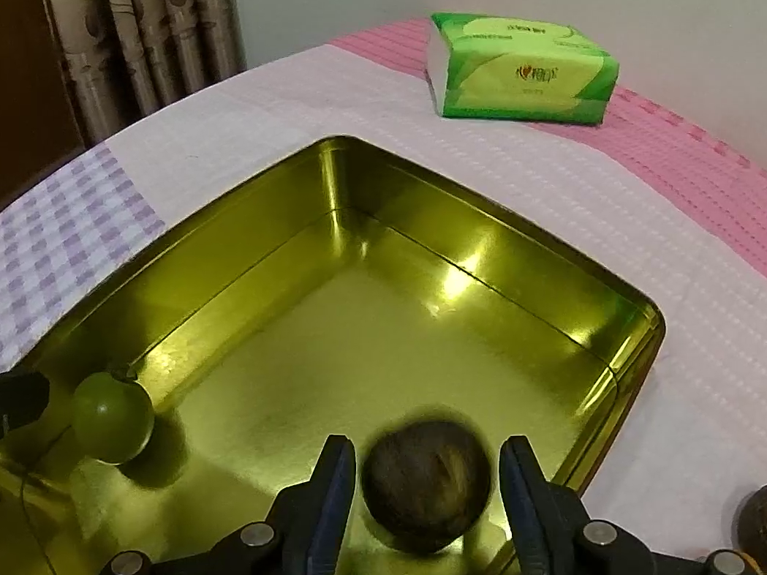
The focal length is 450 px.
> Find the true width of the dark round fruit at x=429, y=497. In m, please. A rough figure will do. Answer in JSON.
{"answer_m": 0.03}
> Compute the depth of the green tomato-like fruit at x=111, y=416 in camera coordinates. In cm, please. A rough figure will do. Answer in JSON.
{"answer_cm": 14}
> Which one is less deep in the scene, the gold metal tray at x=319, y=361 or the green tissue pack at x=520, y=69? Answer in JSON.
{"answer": "gold metal tray"}
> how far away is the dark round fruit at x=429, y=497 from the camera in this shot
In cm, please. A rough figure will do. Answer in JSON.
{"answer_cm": 10}
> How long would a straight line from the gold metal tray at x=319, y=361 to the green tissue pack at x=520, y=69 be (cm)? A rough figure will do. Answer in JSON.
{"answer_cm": 24}
